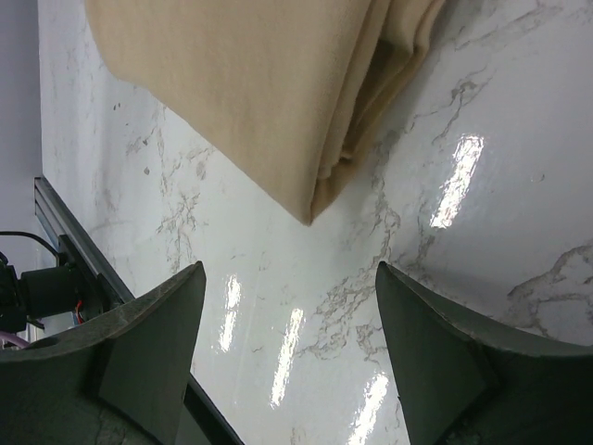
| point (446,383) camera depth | 8.4 centimeters. |
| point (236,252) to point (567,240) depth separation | 12.5 centimeters. |
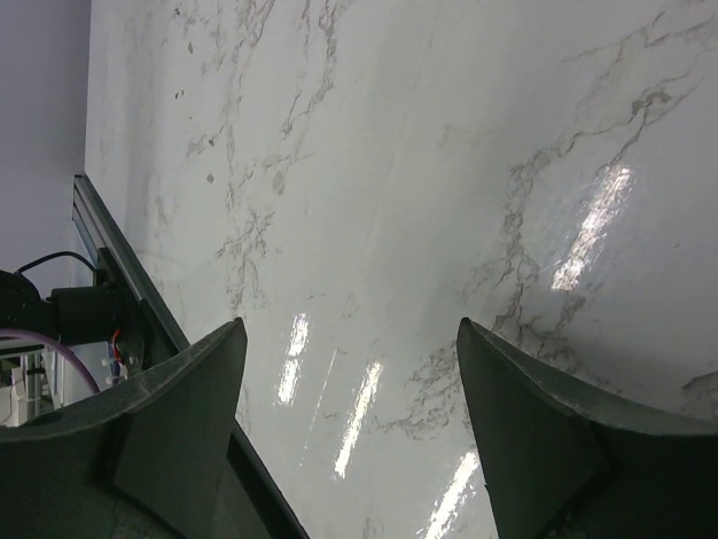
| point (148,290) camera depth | 44.9 centimeters. |
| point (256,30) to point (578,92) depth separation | 13.3 centimeters. |
